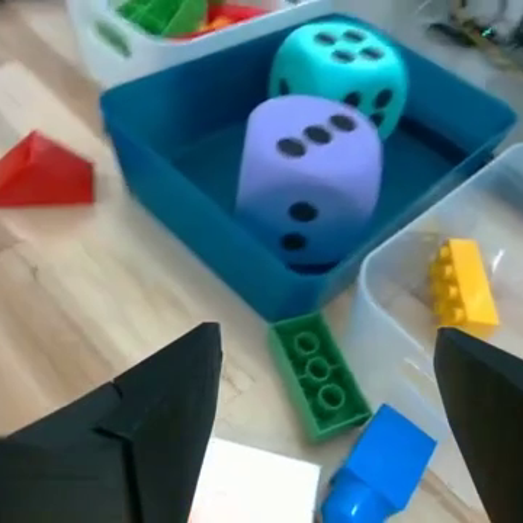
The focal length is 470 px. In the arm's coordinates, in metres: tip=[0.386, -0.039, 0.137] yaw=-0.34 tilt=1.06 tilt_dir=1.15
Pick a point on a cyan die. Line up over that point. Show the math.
Cyan die: at (342, 69)
Where the gripper would land: (265, 494)
Offset right in the picture ≈ 0.038 m
Offset up in the picture ≈ 0.256 m
Picture right, in the arm's axes = (cos(yaw), sin(yaw)) = (cos(-0.34), sin(-0.34)) = (0.943, -0.333)
Picture up, in the arm's axes = (-sin(yaw), cos(yaw)) = (0.333, 0.943)
Move = offset right × picture right + offset up × picture up = 0.038 × (0.943, -0.333) + 0.256 × (0.333, 0.943) = (0.121, 0.229) m
Target = tip + move = (0.386, -0.039) + (0.121, 0.229) = (0.507, 0.190) m
Length of the move = √(0.121² + 0.229²) = 0.259 m
Lined up already (within 0.02 m)? 0.259 ≥ 0.02, so no
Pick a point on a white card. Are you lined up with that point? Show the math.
White card: at (246, 487)
Where the gripper would land: (265, 494)
Offset right in the picture ≈ -0.008 m
Offset up in the picture ≈ 0.002 m
Picture right, in the arm's axes = (cos(yaw), sin(yaw)) = (cos(-0.34), sin(-0.34)) = (0.943, -0.333)
Picture up, in the arm's axes = (-sin(yaw), cos(yaw)) = (0.333, 0.943)
Move = offset right × picture right + offset up × picture up = -0.008 × (0.943, -0.333) + 0.002 × (0.333, 0.943) = (-0.007, 0.005) m
Target = tip + move = (0.386, -0.039) + (-0.007, 0.005) = (0.379, -0.034) m
Length of the move = √((-0.007)² + 0.005²) = 0.009 m
Lined up (within 0.02 m)? 0.009 < 0.02, so yes
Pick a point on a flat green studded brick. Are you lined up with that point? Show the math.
Flat green studded brick: at (317, 375)
Where the gripper would land: (265, 494)
Offset right in the picture ≈ 0.027 m
Offset up in the picture ≈ 0.062 m
Picture right, in the arm's axes = (cos(yaw), sin(yaw)) = (cos(-0.34), sin(-0.34)) = (0.943, -0.333)
Picture up, in the arm's axes = (-sin(yaw), cos(yaw)) = (0.333, 0.943)
Move = offset right × picture right + offset up × picture up = 0.027 × (0.943, -0.333) + 0.062 × (0.333, 0.943) = (0.046, 0.049) m
Target = tip + move = (0.386, -0.039) + (0.046, 0.049) = (0.432, 0.010) m
Length of the move = √(0.046² + 0.049²) = 0.067 m
Lined up (within 0.02 m)? 0.067 ≥ 0.02, so no
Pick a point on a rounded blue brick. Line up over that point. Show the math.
Rounded blue brick: at (381, 461)
Where the gripper would land: (265, 494)
Offset right in the picture ≈ 0.052 m
Offset up in the picture ≈ 0.013 m
Picture right, in the arm's axes = (cos(yaw), sin(yaw)) = (cos(-0.34), sin(-0.34)) = (0.943, -0.333)
Picture up, in the arm's axes = (-sin(yaw), cos(yaw)) = (0.333, 0.943)
Move = offset right × picture right + offset up × picture up = 0.052 × (0.943, -0.333) + 0.013 × (0.333, 0.943) = (0.053, -0.005) m
Target = tip + move = (0.386, -0.039) + (0.053, -0.005) = (0.439, -0.044) m
Length of the move = √(0.053² + (-0.005)²) = 0.053 m
Lined up already (within 0.02 m)? 0.053 ≥ 0.02, so no
